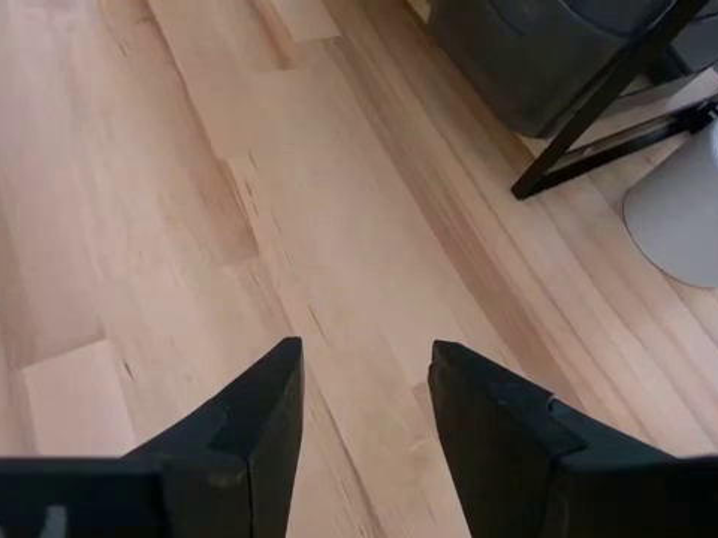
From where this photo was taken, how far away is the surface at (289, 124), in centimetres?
That's 33.5 centimetres.
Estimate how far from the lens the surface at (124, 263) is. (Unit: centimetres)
About 26.1 centimetres from the camera.
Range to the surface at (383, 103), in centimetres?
Close to 36.5 centimetres.
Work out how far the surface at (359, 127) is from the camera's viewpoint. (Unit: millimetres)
About 349 millimetres from the camera.
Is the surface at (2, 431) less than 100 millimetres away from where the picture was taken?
no
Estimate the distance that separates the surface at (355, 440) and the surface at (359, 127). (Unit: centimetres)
Approximately 21.4 centimetres.
